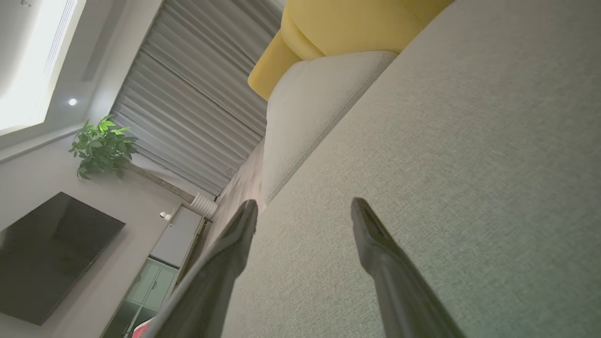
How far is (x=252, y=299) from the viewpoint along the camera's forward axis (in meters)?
0.303

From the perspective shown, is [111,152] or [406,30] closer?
[406,30]

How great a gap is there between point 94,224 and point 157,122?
6.265 ft

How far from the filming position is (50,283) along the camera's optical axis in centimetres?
176.8

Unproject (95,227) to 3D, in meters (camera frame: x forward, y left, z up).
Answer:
(2.343, 2.138, -0.410)

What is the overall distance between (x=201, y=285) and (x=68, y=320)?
2.731m

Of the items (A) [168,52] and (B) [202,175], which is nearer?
(A) [168,52]

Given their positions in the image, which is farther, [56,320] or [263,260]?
[56,320]

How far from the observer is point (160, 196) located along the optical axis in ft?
10.983

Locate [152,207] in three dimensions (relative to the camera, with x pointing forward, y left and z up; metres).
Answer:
(3.121, 2.022, -0.268)

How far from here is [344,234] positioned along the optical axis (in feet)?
0.764

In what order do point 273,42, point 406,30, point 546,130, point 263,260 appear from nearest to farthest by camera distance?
point 546,130, point 263,260, point 406,30, point 273,42

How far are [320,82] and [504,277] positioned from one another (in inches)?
32.29

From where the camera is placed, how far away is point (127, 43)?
3.053 m

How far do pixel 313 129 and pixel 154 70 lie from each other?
3778 mm

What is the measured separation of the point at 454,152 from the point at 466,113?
4.2 centimetres

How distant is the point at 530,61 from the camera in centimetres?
17.2

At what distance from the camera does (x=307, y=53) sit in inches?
67.56

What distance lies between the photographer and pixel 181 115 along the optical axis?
362.7 cm

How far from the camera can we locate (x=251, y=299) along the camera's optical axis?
30.7 centimetres

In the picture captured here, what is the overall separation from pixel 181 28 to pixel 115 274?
125.57 inches

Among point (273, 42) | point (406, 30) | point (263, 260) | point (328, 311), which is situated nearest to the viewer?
point (328, 311)

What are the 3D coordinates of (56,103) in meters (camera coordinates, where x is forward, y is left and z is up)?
(2.708, 3.028, 1.049)
